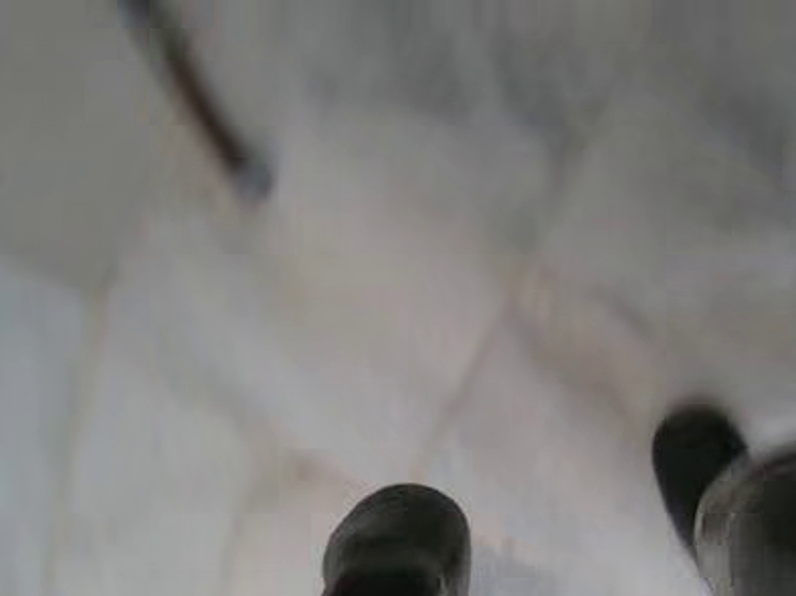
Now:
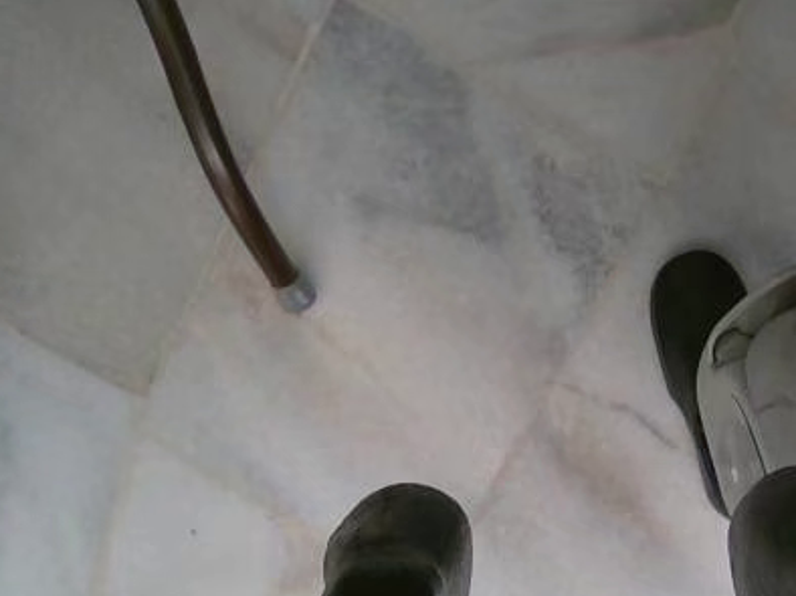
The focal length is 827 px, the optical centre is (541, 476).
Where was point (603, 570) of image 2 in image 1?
[581, 466]
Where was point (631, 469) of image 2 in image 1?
[607, 358]
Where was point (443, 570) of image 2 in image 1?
on the gripper
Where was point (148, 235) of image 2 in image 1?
[92, 124]
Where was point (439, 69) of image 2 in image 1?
out of view
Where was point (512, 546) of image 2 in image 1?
[487, 443]
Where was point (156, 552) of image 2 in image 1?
[121, 463]
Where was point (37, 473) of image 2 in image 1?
out of view
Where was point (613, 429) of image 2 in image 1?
[587, 316]
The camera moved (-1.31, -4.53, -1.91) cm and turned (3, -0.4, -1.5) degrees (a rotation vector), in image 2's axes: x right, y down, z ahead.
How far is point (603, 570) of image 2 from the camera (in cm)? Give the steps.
Same point in image 1: (581, 466)
Lens distortion: small
Without the rotation = (581, 466) rotated by (-3, 0.4, 1.5) degrees = (587, 510)
Shift in y = 510 - 570 = -60 px
Pixels from centre = 510 - 476 = 34 px
Depth = (focal length × move down - pixels from centre × move ahead) / shift = (827 × (-4.53) - 34 × (-1.91)) / (-60) = (-3746.31 - (-64.94)) / (-60) = -3681.37 / (-60) = 61.4 cm
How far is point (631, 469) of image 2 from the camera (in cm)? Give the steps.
Same point in image 1: (607, 358)
Lens distortion: small
Without the rotation = (607, 358) rotated by (-3, 0.4, 1.5) degrees = (615, 404)
Shift in y = 404 - 469 = -65 px
Pixels from centre = 404 - 476 = -72 px
Depth = (focal length × move down - pixels from centre × move ahead) / shift = (827 × (-4.53) - (-72) × (-1.91)) / (-65) = (-3746.31 - 137.52) / (-65) = -3883.83 / (-65) = 59.8 cm
